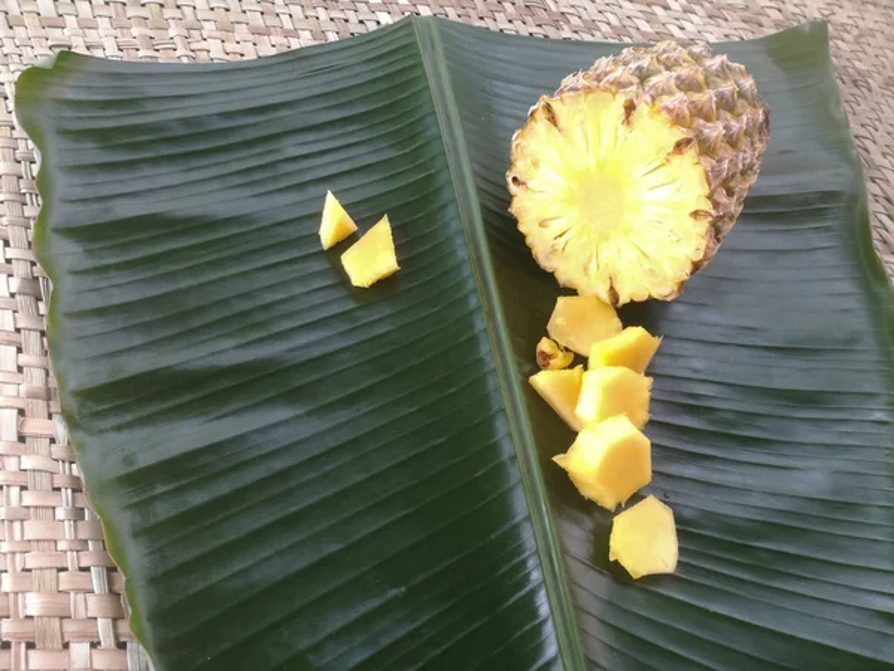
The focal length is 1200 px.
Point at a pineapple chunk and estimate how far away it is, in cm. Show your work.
Location: (608, 461)
Opposite edges: (572, 482), (647, 439)
Apparent size = sqrt((647 - 572)**2 + (482 - 439)**2) = 86 px
True size ~ 3.8 cm
Distance from the camera = focal length * true size / apparent size = 1200 * 3.8 / 86 = 53.0 cm
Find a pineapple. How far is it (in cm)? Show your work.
Location: (638, 170)
Opposite edges: (546, 269), (736, 66)
Apparent size = sqrt((736 - 546)**2 + (269 - 66)**2) = 278 px
True size ~ 13.3 cm
Distance from the camera = focal length * true size / apparent size = 1200 * 13.3 / 278 = 57.4 cm
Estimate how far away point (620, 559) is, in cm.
52.5
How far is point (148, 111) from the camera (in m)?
0.601
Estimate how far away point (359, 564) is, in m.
0.500
